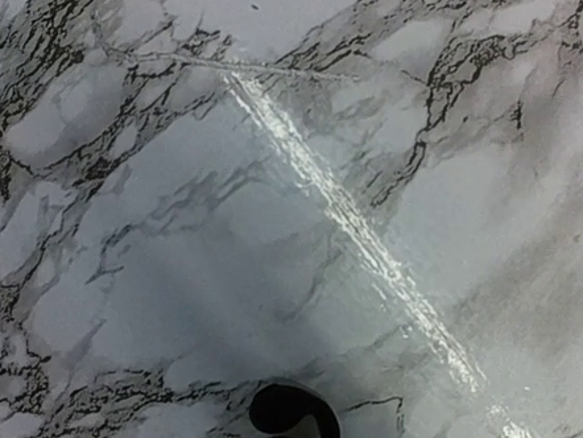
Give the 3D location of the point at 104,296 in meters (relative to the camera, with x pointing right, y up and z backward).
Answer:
(-0.049, -0.019, -0.108)

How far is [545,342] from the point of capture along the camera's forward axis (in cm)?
10.7

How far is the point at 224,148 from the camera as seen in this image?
0.11 metres

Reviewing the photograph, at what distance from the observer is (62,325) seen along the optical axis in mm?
108

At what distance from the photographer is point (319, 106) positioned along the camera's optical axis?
4.28 inches

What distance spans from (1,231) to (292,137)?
0.09 metres

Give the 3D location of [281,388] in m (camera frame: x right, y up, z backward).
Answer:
(-0.003, -0.043, -0.107)

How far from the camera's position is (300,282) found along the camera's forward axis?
0.354 feet

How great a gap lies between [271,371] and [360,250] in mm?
38

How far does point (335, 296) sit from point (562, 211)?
6.8 cm

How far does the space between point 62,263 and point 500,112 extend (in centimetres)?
12.3

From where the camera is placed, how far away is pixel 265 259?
108mm

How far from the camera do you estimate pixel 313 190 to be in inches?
4.27

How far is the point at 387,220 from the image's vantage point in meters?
0.11

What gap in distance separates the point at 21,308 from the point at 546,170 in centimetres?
15.1

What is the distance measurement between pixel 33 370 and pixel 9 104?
0.07 m

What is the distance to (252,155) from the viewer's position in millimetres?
109

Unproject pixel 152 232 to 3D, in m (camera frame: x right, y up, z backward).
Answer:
(-0.035, -0.003, -0.109)
